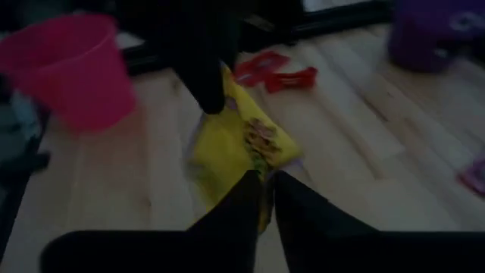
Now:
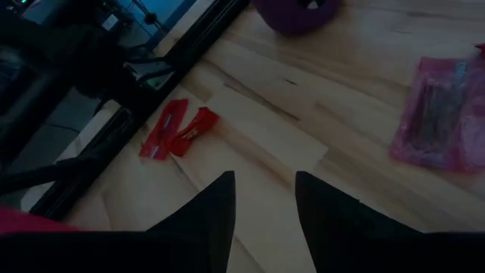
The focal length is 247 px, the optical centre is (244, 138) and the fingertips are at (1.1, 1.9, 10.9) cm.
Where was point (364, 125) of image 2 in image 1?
[440, 149]
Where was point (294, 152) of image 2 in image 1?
[377, 139]
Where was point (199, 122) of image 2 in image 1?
[305, 76]
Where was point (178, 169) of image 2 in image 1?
[261, 101]
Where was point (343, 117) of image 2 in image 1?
[423, 135]
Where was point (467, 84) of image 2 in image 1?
out of view
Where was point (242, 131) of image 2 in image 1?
[335, 104]
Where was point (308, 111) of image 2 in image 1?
[397, 120]
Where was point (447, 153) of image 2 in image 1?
out of view
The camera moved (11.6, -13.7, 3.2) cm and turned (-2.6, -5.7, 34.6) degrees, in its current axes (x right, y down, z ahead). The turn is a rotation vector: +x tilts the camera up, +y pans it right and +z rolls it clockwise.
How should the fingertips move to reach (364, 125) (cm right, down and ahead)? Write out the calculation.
Same point in image 1: (440, 149)
Lens distortion: small
Without the rotation = (440, 149) rotated by (2.6, 5.7, -34.6) degrees = (449, 7)
Shift in y = 7 - 125 = -118 px
Pixels from centre = 7 - 138 = -131 px
Depth = (focal length × move down - pixels from centre × move ahead) / shift = (247 × (-13.7) - (-131) × 3.2) / (-118) = (-3383.9 - (-419.2)) / (-118) = -2964.7 / (-118) = 25.1 cm
Right of the camera = (x - centre x) × depth / focal length = (364 - 244) × 25.1 / 247 = 12.2 cm
Down from the camera = (y - centre y) × depth / focal length = (125 - 138) × 25.1 / 247 = -1.3 cm
Offset = (right, down, depth) - fingertips = (12.2, -1.3, 25.1) - (1.1, 1.9, 10.9) = (11.1, -3.2, 14.2) cm
Between the fingers? no
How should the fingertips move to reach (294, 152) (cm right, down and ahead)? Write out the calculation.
Same point in image 1: (377, 139)
Lens distortion: small
Without the rotation = (377, 139) rotated by (2.6, 5.7, -34.6) degrees = (382, 40)
Shift in y = 40 - 152 = -112 px
Pixels from centre = 40 - 138 = -98 px
Depth = (focal length × move down - pixels from centre × move ahead) / shift = (247 × (-13.7) - (-98) × 3.2) / (-112) = (-3383.9 - (-313.6)) / (-112) = -3070.3 / (-112) = 27.4 cm
Right of the camera = (x - centre x) × depth / focal length = (294 - 244) × 27.4 / 247 = 5.5 cm
Down from the camera = (y - centre y) × depth / focal length = (152 - 138) × 27.4 / 247 = 1.6 cm
Offset = (right, down, depth) - fingertips = (5.5, 1.6, 27.4) - (1.1, 1.9, 10.9) = (4.4, -0.3, 16.5) cm
Between the fingers? no
